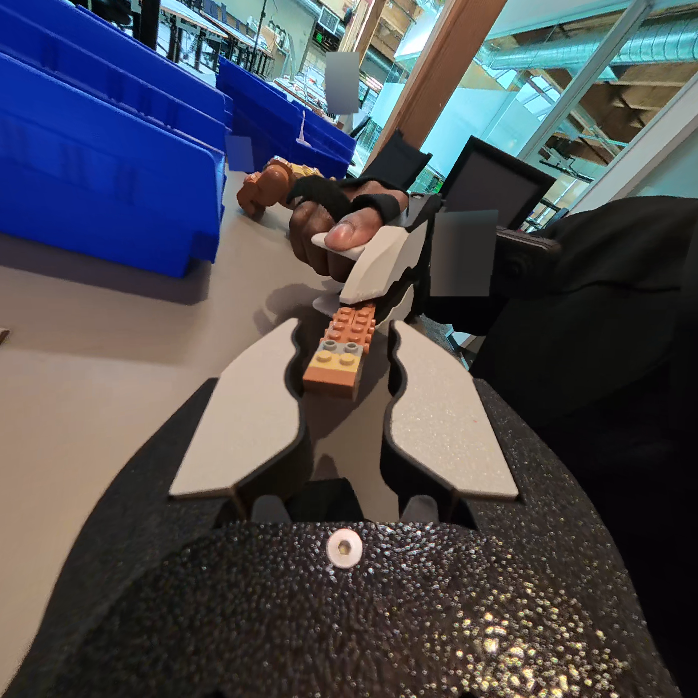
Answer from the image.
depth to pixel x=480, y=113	3632 mm
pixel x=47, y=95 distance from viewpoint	139 mm
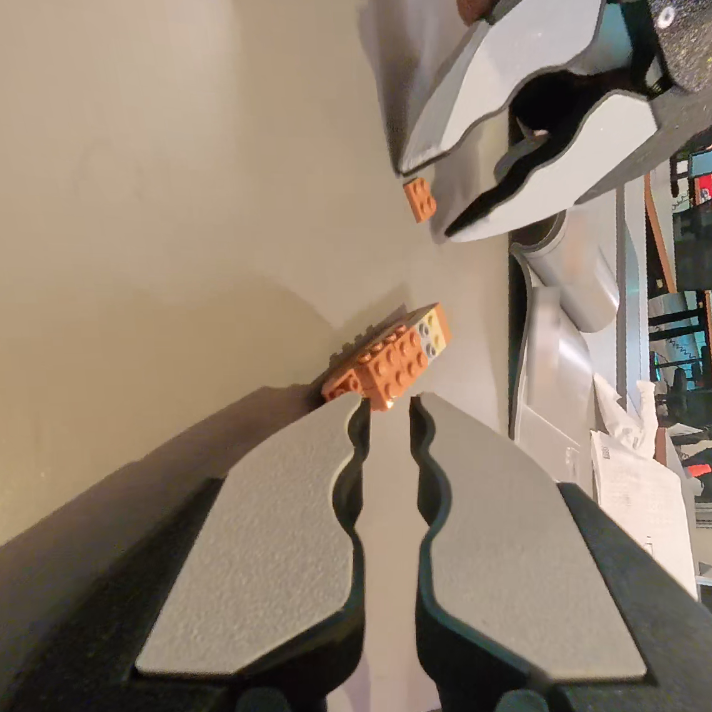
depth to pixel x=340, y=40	210 mm
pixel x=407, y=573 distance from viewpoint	178 mm
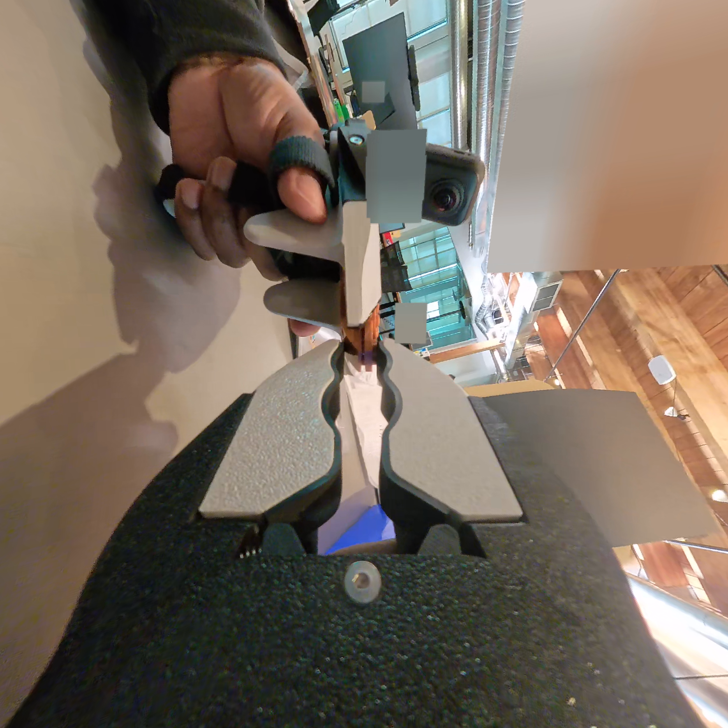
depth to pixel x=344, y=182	143 mm
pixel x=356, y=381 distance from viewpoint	514 mm
